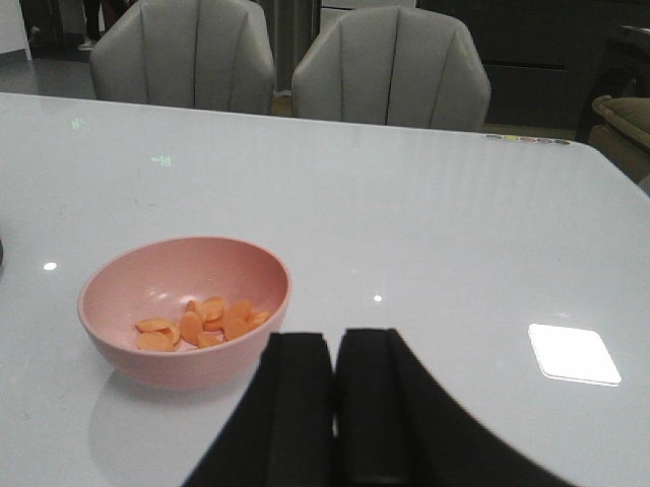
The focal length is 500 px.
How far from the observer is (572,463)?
29.6cm

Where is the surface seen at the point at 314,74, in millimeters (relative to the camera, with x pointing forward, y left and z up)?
(1215, 19, 382)

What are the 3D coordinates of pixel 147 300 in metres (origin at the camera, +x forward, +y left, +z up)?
(0.374, 0.130, -0.051)

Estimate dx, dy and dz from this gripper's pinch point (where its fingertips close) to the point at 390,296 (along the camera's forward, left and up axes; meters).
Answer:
(0.316, -0.056, -0.024)

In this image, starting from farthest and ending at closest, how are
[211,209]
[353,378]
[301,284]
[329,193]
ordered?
1. [329,193]
2. [211,209]
3. [301,284]
4. [353,378]

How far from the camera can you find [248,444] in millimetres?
75

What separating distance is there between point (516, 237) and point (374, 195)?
173mm

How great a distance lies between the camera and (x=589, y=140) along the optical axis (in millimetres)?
1553

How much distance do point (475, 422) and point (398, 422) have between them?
0.47 inches

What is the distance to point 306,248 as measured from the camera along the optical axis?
49.9cm

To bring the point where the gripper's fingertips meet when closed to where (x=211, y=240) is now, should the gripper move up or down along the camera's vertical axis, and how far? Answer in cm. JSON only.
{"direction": "up", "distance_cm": 2.5}

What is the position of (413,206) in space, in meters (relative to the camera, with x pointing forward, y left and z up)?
(0.600, -0.110, 0.031)

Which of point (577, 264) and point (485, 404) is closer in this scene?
point (485, 404)

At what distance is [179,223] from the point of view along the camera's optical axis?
1.740 ft

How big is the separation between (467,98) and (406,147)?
467mm

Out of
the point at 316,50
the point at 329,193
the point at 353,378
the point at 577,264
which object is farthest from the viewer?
the point at 316,50

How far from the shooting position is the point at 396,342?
10.4cm

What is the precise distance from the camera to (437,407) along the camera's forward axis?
83 millimetres

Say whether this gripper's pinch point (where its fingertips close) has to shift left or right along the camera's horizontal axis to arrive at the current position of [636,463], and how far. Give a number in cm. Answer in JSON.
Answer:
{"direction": "right", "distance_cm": 18.3}

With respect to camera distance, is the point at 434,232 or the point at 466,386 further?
the point at 434,232

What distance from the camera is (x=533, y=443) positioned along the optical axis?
1.006 ft

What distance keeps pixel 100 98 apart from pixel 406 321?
1.195 metres

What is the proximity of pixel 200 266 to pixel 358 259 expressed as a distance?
0.159 m

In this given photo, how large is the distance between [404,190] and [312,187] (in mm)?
119

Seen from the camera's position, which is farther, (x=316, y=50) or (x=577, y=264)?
(x=316, y=50)

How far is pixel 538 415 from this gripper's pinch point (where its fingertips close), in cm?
26.6

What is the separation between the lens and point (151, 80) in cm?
135.7
